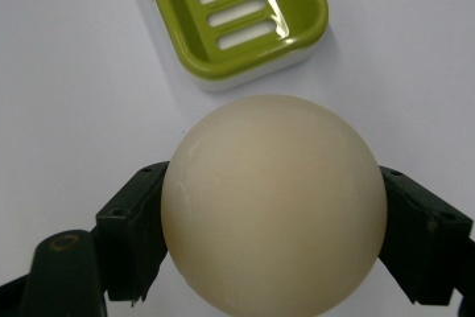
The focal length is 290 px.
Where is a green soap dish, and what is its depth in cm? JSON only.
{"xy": [239, 38], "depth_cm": 18.9}
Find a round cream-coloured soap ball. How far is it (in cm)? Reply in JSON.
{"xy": [275, 197], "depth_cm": 7.1}
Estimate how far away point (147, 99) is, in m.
0.196
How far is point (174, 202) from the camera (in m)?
0.077
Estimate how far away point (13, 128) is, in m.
0.192
